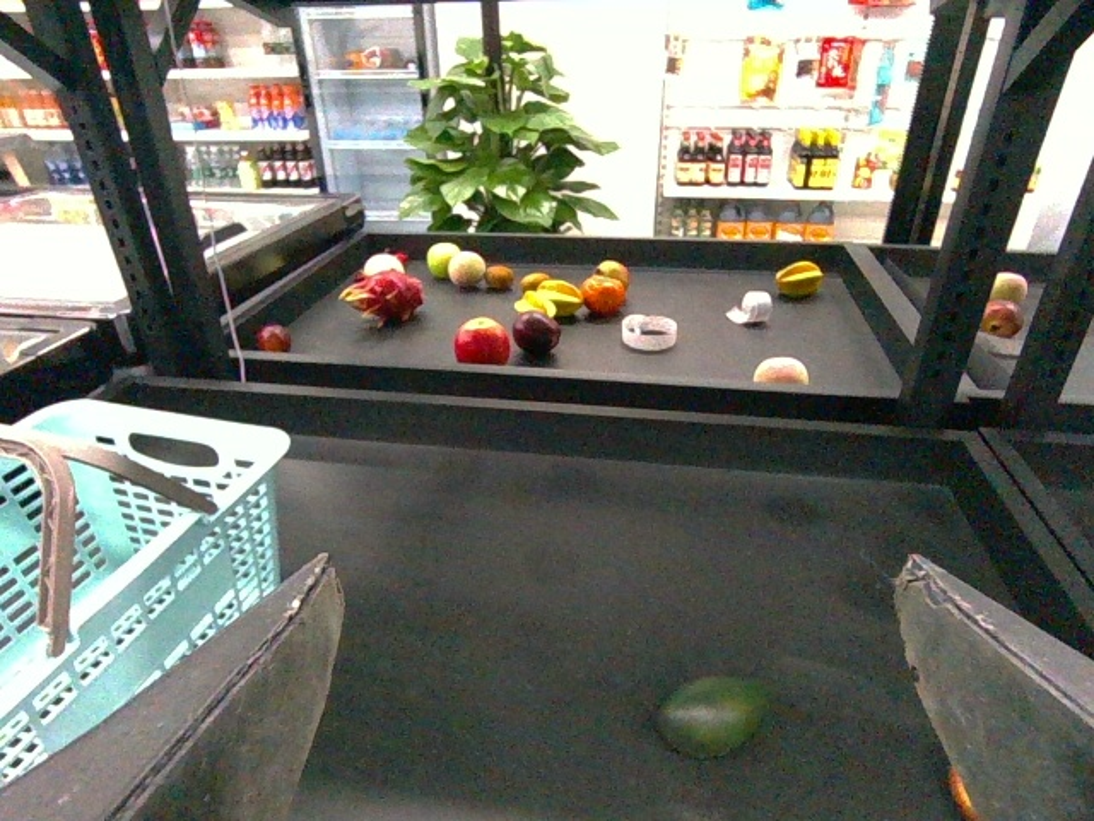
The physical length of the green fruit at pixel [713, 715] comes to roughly 95 mm.
